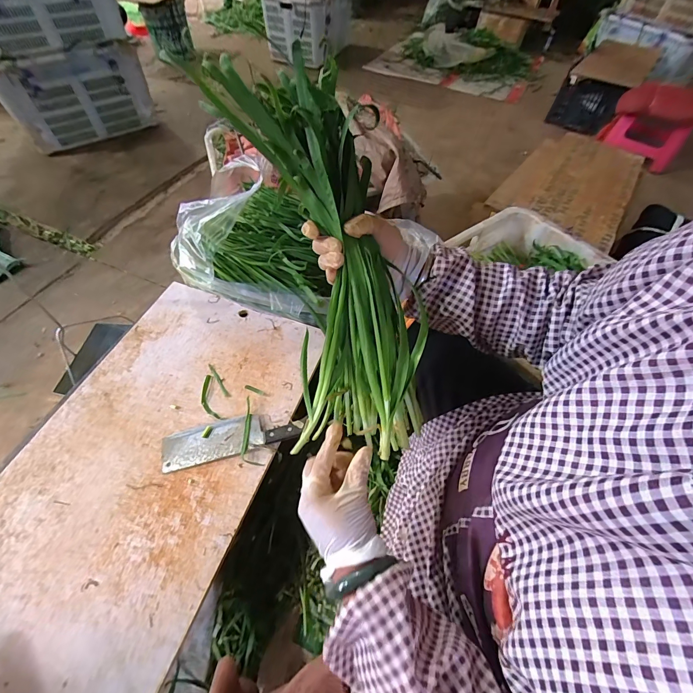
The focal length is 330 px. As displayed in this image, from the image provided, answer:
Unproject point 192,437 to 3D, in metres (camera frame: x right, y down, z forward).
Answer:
(-0.273, 0.161, 0.591)

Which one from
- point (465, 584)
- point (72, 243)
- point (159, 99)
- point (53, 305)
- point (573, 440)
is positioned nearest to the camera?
point (573, 440)

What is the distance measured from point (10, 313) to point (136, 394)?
827 mm

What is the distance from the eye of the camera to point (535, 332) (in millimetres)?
400

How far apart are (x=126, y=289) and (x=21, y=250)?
0.443 metres

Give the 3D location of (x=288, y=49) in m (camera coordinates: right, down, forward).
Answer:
(-0.355, -1.816, 2.037)

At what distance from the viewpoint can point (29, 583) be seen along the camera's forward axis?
470 mm

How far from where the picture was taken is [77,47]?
4.329 ft

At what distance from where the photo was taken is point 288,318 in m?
0.740

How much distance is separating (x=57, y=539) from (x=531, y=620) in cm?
63.3

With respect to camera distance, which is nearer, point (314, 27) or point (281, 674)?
point (281, 674)

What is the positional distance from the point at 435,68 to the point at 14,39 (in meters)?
2.123

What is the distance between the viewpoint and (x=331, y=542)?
1.004 feet

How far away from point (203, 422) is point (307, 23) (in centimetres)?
244.5

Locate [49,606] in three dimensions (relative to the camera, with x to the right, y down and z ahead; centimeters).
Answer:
(-40.7, 35.6, 45.6)

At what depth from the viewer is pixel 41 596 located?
1.517 ft

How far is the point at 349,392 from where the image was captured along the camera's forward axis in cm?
43.6

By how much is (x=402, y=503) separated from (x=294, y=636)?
0.282 meters

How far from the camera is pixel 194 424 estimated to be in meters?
0.606

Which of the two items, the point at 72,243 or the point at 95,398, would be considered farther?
the point at 72,243

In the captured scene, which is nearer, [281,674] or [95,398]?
[281,674]

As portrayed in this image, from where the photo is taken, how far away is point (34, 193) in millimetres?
1284

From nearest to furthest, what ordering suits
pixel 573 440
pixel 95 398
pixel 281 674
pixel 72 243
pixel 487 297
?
pixel 573 440, pixel 487 297, pixel 281 674, pixel 95 398, pixel 72 243
